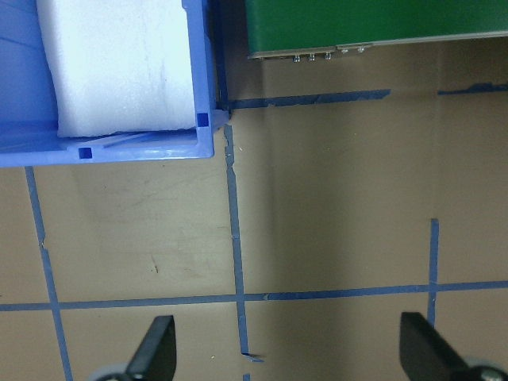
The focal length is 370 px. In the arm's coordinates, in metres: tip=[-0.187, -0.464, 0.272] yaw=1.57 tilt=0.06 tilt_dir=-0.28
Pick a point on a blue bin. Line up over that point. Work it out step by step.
Blue bin: at (30, 142)
Where the gripper would land: (272, 199)
Offset right in the image ≈ -0.235 m
Offset up in the image ≈ 0.076 m
Image right, in the arm's axes = (cos(yaw), sin(yaw)) = (cos(1.57), sin(1.57)) = (0.001, 1.000)
Image up, in the arm's axes = (-sin(yaw), cos(yaw)) = (-1.000, 0.001)
Move = offset right * image right + offset up * image up = -0.235 * (0.001, 1.000) + 0.076 * (-1.000, 0.001) = (-0.076, -0.235) m
Target = tip + move = (-0.187, -0.464) + (-0.076, -0.235) = (-0.263, -0.699) m
Length of the move = sqrt((-0.076)^2 + (-0.235)^2) = 0.247 m
Lined up before the move (within 0.02 m)? 0.247 >= 0.02, so no
